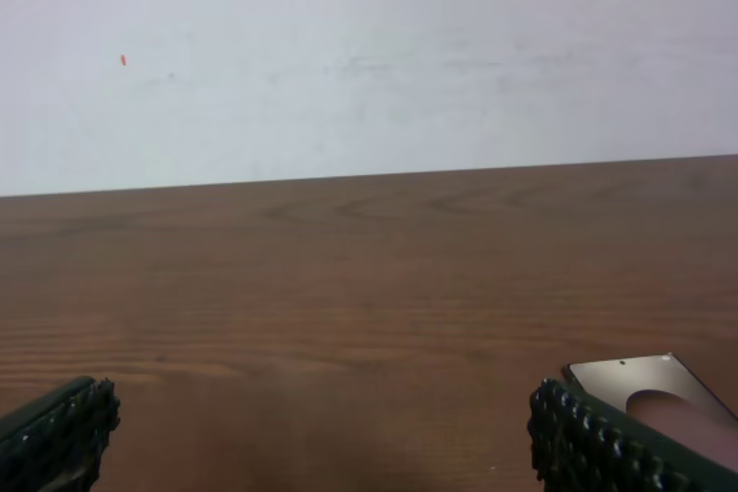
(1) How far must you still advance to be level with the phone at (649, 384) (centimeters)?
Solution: 14.6 centimeters.
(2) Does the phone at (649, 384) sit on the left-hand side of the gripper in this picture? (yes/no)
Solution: No.
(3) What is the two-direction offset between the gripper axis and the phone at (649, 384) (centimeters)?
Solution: Right 21.2 centimeters, then down 13.4 centimeters.
